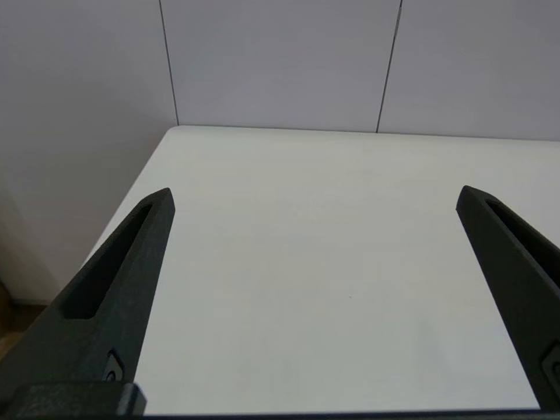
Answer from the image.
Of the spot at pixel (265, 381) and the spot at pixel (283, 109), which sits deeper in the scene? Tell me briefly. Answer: I'd go with the spot at pixel (283, 109).
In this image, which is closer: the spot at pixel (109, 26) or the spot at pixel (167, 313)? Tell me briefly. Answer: The spot at pixel (167, 313) sits closer.
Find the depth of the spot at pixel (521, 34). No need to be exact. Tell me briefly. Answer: Close to 63 cm.
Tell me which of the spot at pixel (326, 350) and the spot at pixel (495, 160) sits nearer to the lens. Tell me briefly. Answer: Looks like the spot at pixel (326, 350).
